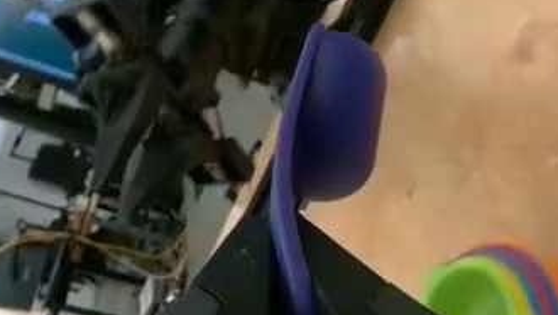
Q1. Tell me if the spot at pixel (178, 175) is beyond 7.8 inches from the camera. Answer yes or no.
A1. yes

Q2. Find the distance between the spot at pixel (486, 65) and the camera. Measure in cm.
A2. approximately 40.8 centimetres

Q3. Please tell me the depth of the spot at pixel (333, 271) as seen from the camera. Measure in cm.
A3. approximately 8.1 centimetres

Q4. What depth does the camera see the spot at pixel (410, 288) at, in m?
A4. approximately 0.409 metres

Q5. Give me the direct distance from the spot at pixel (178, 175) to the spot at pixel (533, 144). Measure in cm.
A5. approximately 21.9 centimetres

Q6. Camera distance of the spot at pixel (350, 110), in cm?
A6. approximately 11.8 centimetres

